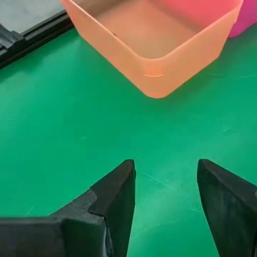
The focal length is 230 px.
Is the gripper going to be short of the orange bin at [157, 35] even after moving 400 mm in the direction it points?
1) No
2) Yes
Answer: 1)
